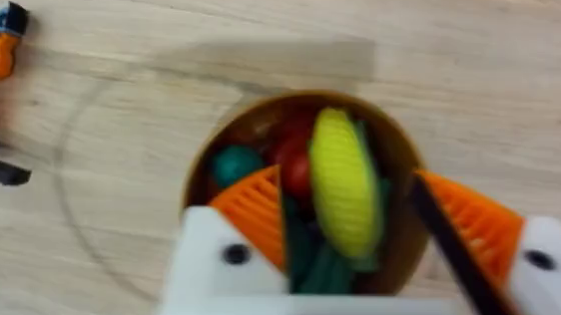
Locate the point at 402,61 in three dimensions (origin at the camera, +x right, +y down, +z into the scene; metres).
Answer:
(0.096, -0.076, 0.293)

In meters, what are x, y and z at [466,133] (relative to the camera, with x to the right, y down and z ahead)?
(0.150, -0.020, 0.302)

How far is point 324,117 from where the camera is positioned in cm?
20.9

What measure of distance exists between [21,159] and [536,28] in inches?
16.63

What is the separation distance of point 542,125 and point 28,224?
0.429 metres

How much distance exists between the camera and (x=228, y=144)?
23.1 cm

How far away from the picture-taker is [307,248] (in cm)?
22.0

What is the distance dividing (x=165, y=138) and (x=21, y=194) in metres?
0.129

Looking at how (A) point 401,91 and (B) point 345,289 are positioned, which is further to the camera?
(A) point 401,91

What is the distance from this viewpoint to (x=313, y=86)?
292mm

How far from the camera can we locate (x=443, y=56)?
29.5cm

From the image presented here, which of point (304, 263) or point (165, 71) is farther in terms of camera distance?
point (165, 71)

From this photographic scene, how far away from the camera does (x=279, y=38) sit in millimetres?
286

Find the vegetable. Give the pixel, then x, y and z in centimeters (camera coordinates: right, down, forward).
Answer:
(344,180), at (3.4, 1.2, 19.2)

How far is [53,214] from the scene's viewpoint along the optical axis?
29.2 cm

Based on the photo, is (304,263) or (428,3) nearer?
(304,263)

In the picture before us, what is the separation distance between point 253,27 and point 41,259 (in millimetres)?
260

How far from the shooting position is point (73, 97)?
11.13 inches
